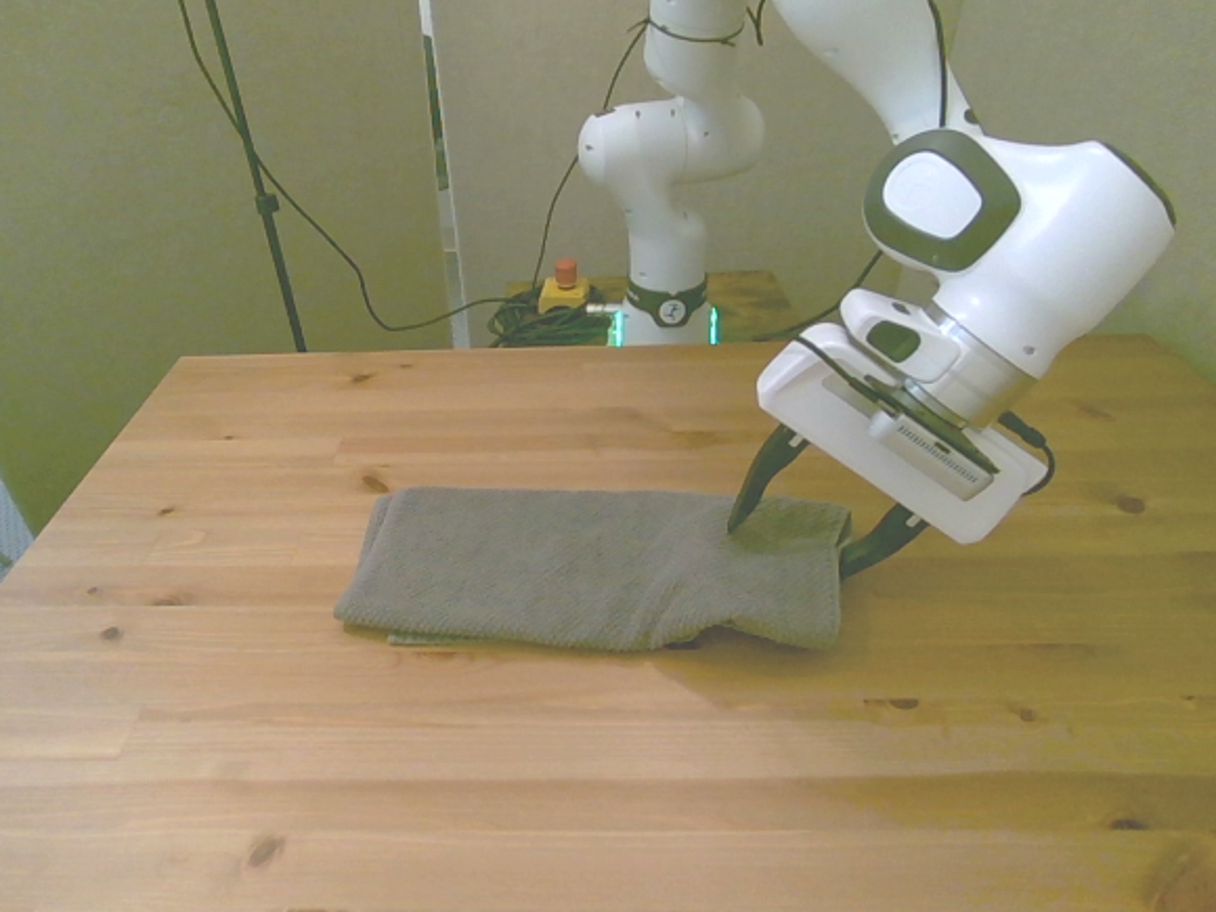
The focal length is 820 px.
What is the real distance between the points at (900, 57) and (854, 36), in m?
0.044
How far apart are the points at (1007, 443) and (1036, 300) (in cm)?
11.8
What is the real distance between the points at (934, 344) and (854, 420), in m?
0.076
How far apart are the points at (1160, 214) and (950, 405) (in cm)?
15.6
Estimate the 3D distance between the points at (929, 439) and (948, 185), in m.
0.171
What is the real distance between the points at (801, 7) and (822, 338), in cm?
28.5
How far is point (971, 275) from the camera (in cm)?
53.1
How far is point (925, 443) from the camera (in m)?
0.576
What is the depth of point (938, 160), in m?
0.539
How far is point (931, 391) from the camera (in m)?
0.537
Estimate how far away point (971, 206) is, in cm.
52.0
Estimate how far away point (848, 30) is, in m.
0.648
